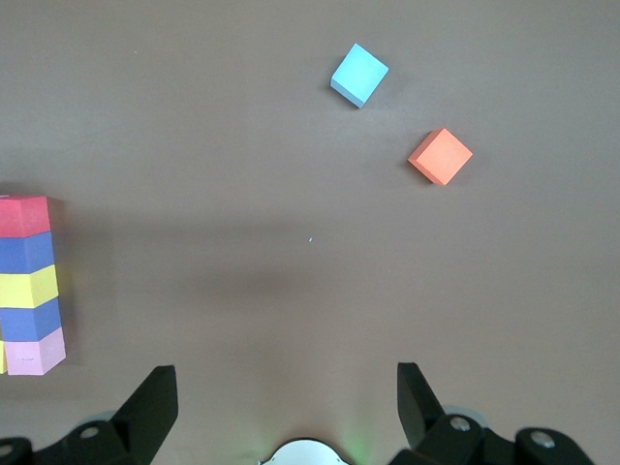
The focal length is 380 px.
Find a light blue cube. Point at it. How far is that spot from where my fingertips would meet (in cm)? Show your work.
Where the fingertips would meet: pixel (287, 370), depth ≈ 16.4 cm
Light blue cube: pixel (360, 73), depth ≈ 53.8 cm
Forward = object depth - fingertip depth = 53.8 - 16.4 = 37.4 cm
Right of the fingertips ≈ 8.1 cm
Down from the fingertips ≈ -29.2 cm
Straight-line distance = sqrt(forward^2 + right^2 + down^2) = sqrt(37.4^2 + 8.1^2 + (-29.2)^2) = 48.1 cm
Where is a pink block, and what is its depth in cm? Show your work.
Pixel: (26, 357)
Edges: (32, 342), (40, 374)
Size in the image = sqrt((40 - 32)^2 + (374 - 342)^2) = 33 px
Physical size ≈ 5.7 cm
Depth = focal length * physical size / size in the image = 380 * 5.7 / 33 = 65.6 cm
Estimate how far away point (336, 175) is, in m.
0.62
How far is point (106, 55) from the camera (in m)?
0.60
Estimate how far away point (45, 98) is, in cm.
61.3
